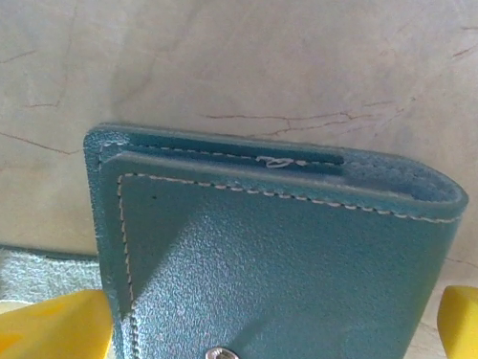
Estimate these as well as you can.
From the end effector fingertips to the card holder seen at (281, 259) it is 2.3cm.
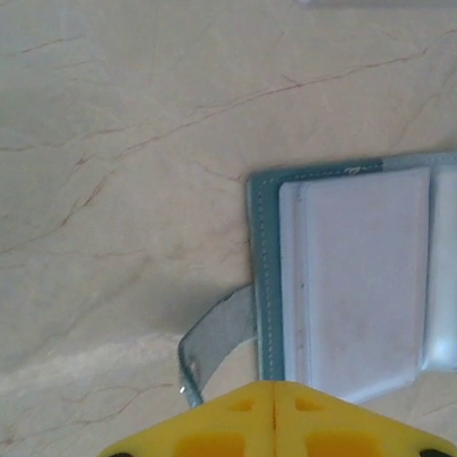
From the end effector fingertips to the opened card holder seen at (424, 269) it is 11.8cm.
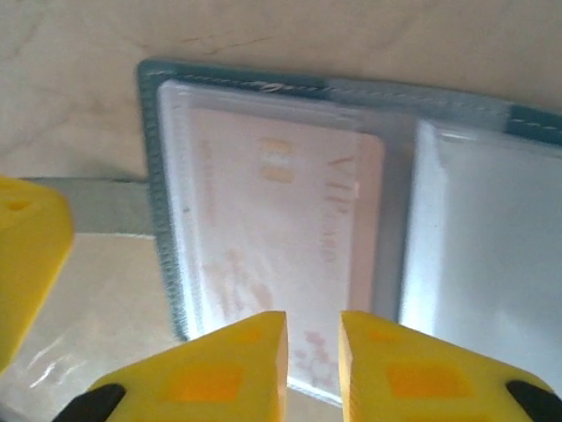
From the end effector fingertips to the card holder seen at (521, 253) it is 4.9cm.
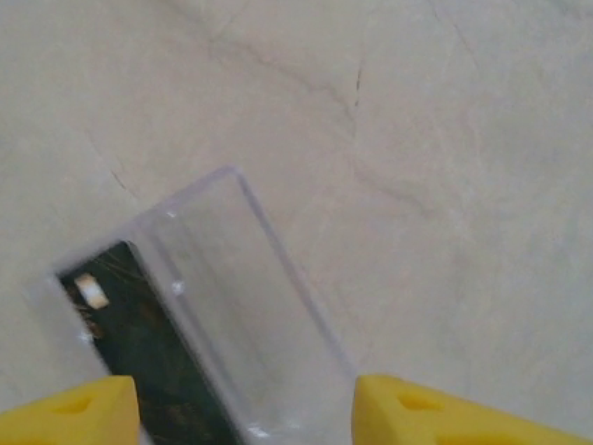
From the end effector fingertips to the dark credit card seen at (162, 381) it is 9.2cm.
